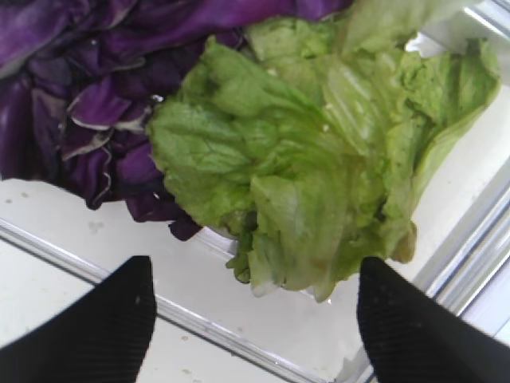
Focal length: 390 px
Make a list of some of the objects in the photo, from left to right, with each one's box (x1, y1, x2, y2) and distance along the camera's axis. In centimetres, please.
- clear plastic tray: [0, 10, 510, 383], 17.5 cm
- purple cabbage: [0, 0, 352, 240], 14.6 cm
- green lettuce: [149, 0, 500, 302], 14.4 cm

